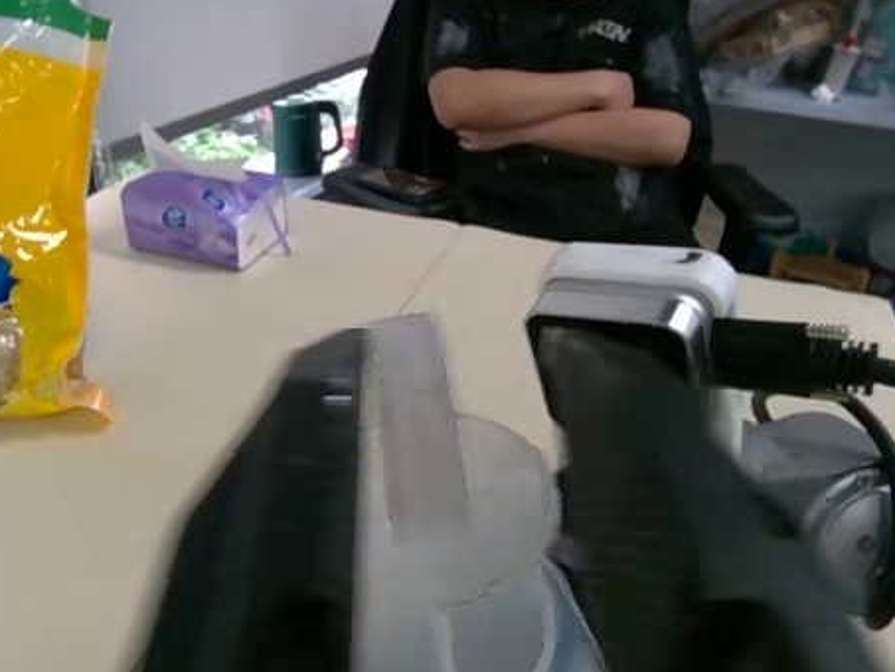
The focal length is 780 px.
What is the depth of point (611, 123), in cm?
112.8
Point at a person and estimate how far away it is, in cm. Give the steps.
Location: (569, 36)
Opposite edges: (427, 32), (690, 32)
Apparent span = 690 - 427 = 263 px
Actual span: about 40.4 cm
Depth = focal length * actual span / apparent span = 780 * 40.4 / 263 = 119.8 cm
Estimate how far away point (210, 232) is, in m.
0.679
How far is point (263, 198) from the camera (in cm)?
69.5
